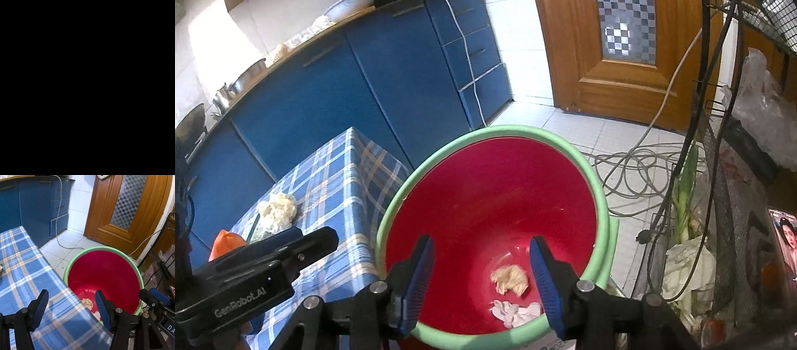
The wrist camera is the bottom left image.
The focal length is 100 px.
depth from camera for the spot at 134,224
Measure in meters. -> 0.99 m
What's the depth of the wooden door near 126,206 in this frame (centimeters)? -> 90 cm
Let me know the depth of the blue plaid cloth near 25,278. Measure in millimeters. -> 162 mm
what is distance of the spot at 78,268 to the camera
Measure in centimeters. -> 32 cm
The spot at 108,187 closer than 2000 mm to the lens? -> Yes
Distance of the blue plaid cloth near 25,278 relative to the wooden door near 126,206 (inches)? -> 45 in
